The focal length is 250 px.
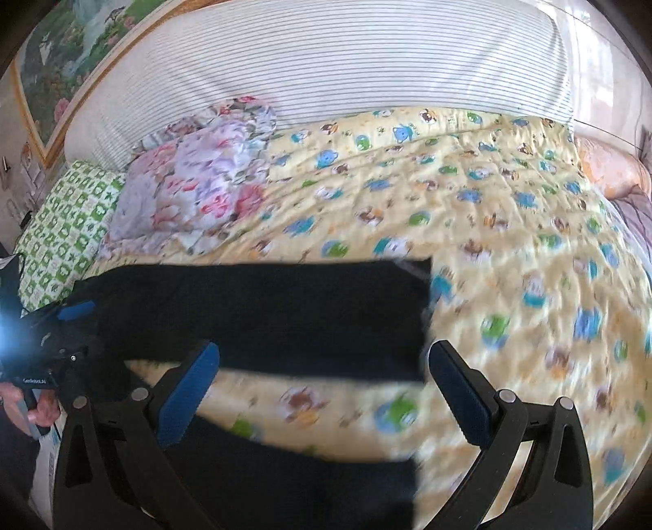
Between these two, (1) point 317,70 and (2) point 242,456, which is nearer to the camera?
(2) point 242,456

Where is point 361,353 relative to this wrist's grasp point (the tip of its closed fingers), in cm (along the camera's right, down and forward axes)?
(2.4, 1.8, 2.7)

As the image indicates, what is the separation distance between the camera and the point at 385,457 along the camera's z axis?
119 millimetres

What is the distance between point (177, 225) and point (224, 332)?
24.7 centimetres

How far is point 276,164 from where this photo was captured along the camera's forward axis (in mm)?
371

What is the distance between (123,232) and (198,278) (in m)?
0.319

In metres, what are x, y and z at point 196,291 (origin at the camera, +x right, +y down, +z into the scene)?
(-0.140, 0.024, 0.251)

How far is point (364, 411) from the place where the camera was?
143 millimetres

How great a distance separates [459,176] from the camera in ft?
0.886

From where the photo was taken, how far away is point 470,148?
300mm

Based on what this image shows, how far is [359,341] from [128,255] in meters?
0.446

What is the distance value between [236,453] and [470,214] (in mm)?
294

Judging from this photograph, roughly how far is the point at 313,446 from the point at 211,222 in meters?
0.321

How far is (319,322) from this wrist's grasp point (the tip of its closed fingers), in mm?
52

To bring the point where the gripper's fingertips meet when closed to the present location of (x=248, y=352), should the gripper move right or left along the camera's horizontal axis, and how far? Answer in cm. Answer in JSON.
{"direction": "left", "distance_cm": 6.0}

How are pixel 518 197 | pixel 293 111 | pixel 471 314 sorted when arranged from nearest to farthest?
pixel 471 314, pixel 518 197, pixel 293 111

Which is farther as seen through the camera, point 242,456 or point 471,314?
point 471,314

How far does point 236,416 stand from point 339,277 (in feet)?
0.449

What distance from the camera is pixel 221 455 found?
0.129 meters

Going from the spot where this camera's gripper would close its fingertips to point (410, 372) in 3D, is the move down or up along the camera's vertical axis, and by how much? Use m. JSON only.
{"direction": "down", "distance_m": 0.029}

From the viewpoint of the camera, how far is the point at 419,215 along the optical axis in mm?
239

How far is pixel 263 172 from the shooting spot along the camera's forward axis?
0.365 m

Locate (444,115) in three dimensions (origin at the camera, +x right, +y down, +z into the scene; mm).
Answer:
(203, -258, 329)

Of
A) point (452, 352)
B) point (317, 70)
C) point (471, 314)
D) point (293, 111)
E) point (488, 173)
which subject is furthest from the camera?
point (293, 111)

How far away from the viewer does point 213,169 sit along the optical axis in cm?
34.7

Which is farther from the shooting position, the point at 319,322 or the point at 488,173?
the point at 488,173

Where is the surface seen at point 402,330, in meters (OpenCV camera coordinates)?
(0.053, 0.041, 0.160)
